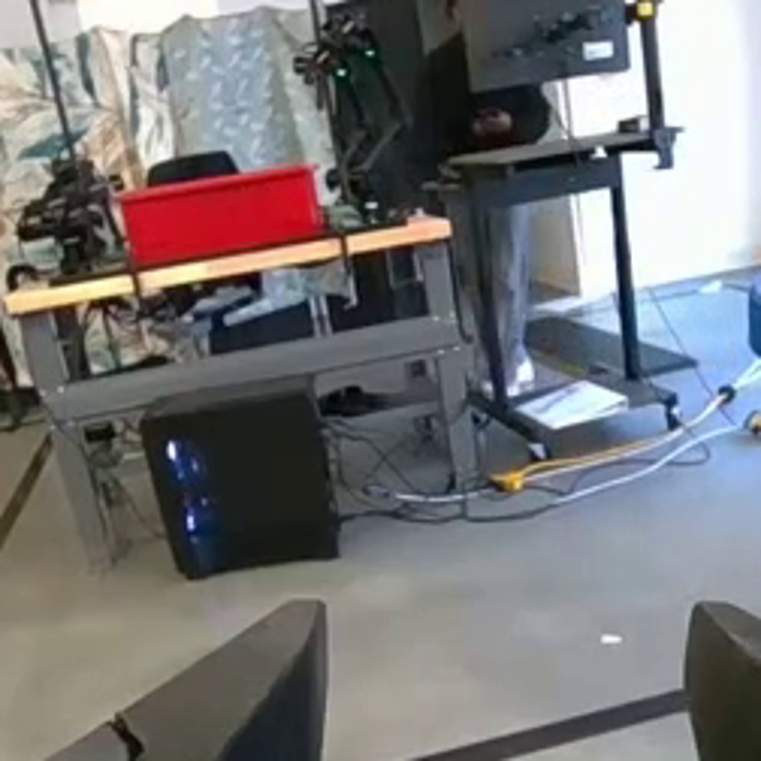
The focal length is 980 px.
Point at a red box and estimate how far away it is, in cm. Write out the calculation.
Pixel: (243, 212)
Endpoints: (126, 231), (317, 199)
Size in the image = sqrt((317 - 126)^2 + (231 - 199)^2) = 194 px
Actual size: about 53.0 cm
Distance = focal length * actual size / size in the image = 980 * 53.0 / 194 = 267.7 cm
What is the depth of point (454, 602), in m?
2.404
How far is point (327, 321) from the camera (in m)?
3.055
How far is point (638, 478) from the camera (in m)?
3.029
